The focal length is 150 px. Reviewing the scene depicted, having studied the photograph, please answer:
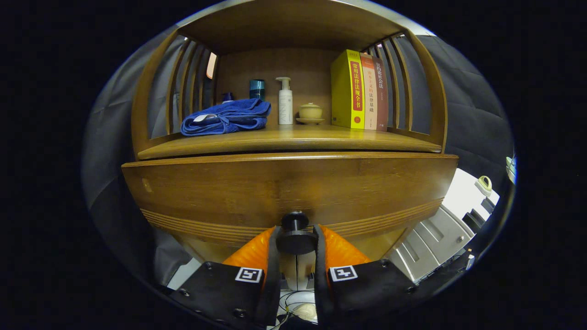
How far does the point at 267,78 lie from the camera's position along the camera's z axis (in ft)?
1.425

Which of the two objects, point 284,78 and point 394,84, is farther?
point 284,78

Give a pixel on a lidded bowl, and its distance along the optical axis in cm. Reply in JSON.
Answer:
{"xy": [310, 112], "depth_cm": 41.9}

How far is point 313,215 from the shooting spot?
0.498 feet

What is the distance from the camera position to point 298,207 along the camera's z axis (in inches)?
5.75

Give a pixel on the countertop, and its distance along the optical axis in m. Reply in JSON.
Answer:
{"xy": [284, 140], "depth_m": 0.164}

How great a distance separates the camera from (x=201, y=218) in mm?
144

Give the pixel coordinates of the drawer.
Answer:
(284, 190)

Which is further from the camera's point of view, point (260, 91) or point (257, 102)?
point (260, 91)

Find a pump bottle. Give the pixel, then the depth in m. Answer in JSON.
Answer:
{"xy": [285, 101], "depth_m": 0.441}

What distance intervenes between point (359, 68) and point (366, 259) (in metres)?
0.464

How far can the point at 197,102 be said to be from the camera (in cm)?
34.1

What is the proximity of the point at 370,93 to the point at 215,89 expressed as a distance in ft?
1.745

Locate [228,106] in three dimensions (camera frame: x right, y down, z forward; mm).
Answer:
(-154, -164, 280)

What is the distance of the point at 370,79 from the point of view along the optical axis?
0.305m

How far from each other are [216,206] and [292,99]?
47.7 cm

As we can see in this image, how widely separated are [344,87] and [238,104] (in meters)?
0.294

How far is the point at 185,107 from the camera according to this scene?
28.2 centimetres

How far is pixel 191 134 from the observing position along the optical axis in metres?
0.259

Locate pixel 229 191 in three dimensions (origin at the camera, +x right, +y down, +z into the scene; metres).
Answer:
(-0.067, 0.023, 0.134)

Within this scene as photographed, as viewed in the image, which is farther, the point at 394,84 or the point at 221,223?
the point at 394,84

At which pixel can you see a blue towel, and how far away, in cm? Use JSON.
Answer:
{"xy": [227, 118], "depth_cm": 25.2}
